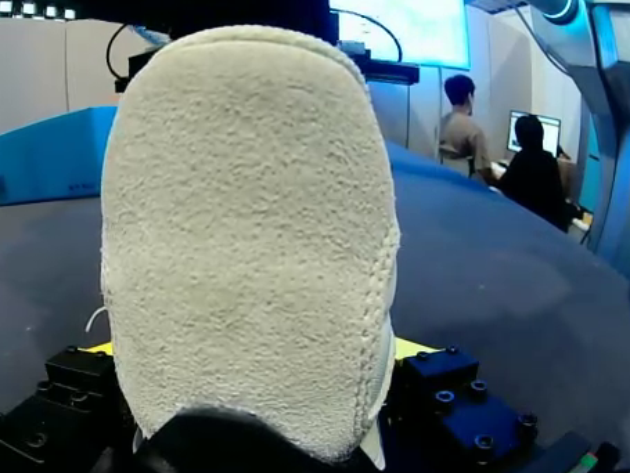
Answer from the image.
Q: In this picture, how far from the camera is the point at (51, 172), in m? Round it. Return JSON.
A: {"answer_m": 0.32}
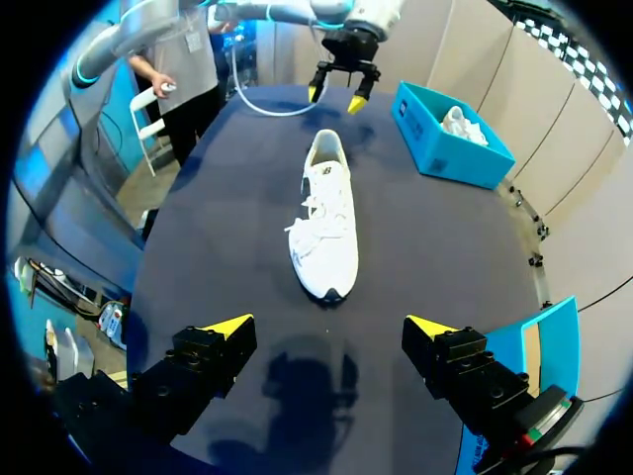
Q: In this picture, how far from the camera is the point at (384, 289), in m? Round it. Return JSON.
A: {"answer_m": 0.34}
